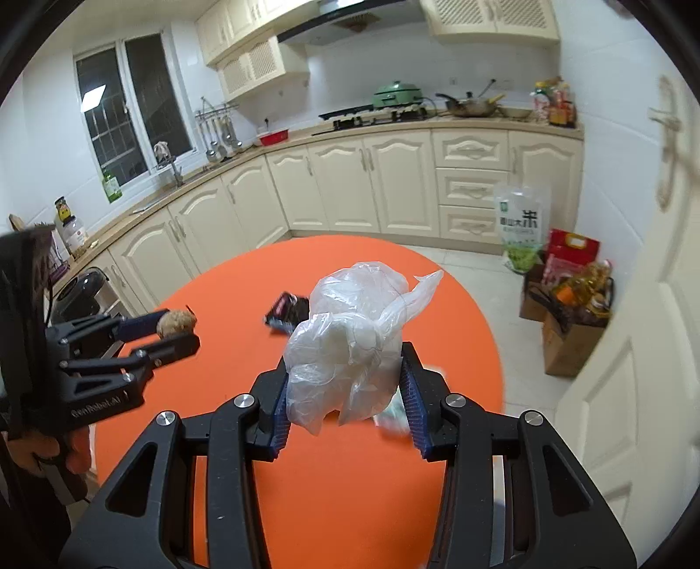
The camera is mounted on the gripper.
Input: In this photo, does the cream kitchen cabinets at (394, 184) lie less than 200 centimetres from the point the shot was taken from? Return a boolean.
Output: true
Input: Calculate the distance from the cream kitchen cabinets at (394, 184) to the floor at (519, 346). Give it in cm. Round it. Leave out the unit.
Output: 110
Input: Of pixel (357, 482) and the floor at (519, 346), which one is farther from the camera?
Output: floor at (519, 346)
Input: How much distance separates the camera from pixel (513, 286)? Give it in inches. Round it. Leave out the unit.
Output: 48
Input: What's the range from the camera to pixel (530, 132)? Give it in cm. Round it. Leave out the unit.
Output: 93
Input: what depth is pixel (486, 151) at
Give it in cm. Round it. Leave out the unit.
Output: 112
